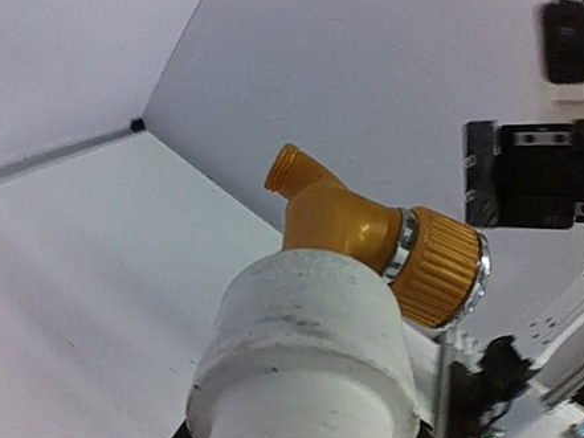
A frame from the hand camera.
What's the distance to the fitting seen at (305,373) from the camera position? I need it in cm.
7.1 centimeters
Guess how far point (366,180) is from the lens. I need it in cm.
78.9 centimeters
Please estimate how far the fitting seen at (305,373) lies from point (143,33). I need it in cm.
74.1 centimeters
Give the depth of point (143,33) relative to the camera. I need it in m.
0.683 meters
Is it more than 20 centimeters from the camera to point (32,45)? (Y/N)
Y
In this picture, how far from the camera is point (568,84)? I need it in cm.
22.1 centimeters
